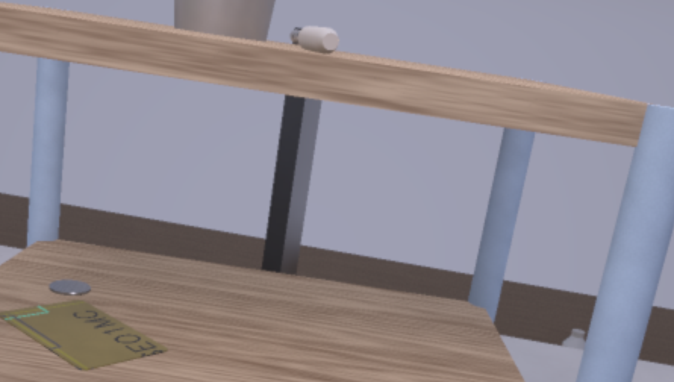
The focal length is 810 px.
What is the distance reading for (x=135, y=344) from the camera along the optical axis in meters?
0.420

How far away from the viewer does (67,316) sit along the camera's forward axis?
17.52 inches

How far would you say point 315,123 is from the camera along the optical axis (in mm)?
2904

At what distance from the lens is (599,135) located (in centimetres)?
32.8

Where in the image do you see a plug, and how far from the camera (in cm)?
[315, 38], 35.6 cm

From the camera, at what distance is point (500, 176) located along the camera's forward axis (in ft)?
1.887

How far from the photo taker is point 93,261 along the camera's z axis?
0.553 meters

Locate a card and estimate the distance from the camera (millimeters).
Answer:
(82, 334), 423 millimeters

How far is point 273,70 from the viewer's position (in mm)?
323

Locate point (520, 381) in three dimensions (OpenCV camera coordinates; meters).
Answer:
(0.105, 0.109, 0.459)

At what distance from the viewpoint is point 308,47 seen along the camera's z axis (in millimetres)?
374

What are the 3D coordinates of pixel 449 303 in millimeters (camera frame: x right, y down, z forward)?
(81, 82, 585)
